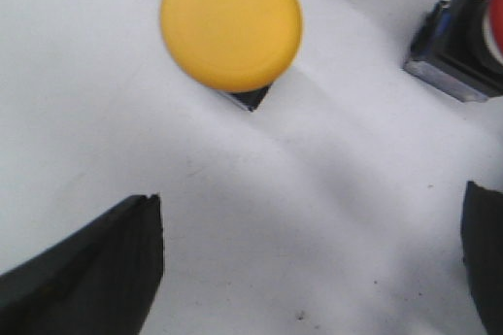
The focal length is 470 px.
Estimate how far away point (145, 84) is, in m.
0.195
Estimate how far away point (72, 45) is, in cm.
19.2
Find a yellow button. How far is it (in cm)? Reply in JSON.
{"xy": [229, 15], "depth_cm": 12.7}
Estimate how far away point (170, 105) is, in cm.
19.6
